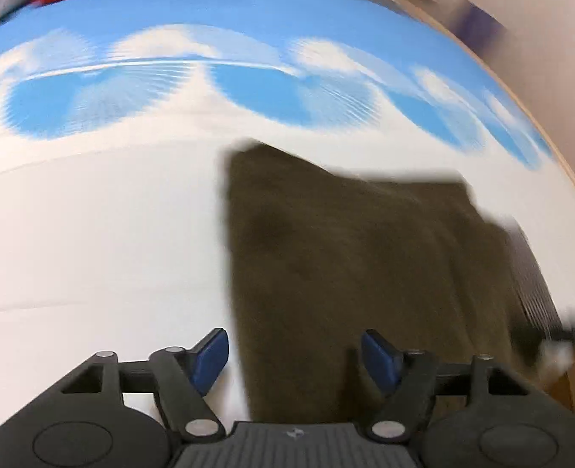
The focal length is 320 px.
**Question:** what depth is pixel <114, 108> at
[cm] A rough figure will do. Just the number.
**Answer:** 32

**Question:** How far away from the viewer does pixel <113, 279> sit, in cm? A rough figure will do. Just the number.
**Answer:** 22

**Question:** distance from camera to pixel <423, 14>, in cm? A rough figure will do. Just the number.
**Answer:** 110

